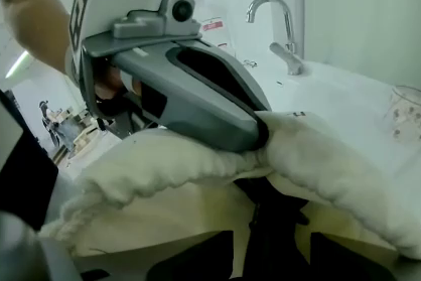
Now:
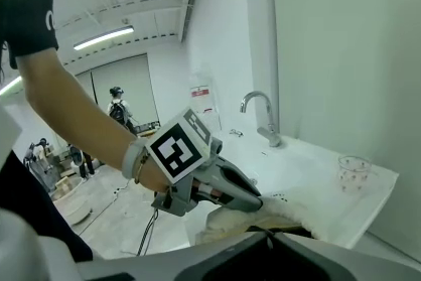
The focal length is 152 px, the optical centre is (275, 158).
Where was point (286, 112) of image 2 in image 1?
[314, 37]
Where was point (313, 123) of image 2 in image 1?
[350, 49]
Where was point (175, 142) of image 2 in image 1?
moved
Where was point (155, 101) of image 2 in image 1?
hidden
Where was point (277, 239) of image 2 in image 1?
on the gripper
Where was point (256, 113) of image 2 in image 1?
[274, 37]
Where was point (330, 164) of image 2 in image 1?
[374, 99]
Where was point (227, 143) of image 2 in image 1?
hidden
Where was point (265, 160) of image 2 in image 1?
[281, 91]
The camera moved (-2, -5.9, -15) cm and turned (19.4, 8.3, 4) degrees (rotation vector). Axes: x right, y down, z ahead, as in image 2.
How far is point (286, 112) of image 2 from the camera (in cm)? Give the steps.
Same point in image 1: (314, 37)
Lens distortion: too large to triangulate
Depth by eye ~ 90.8 cm
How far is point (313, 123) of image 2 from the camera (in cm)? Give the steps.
Same point in image 1: (350, 49)
Lens distortion: too large to triangulate
Depth by eye ~ 75.5 cm
